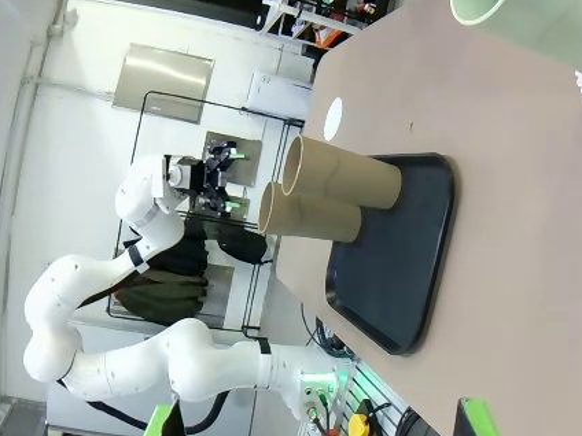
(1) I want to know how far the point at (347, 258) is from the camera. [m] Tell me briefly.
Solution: 0.84 m or so.
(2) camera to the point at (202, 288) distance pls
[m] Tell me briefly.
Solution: It's roughly 4.20 m from the lens.
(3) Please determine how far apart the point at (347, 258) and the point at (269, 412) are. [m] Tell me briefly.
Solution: Close to 3.47 m.
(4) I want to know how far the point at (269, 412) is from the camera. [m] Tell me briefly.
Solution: I'd estimate 3.93 m.
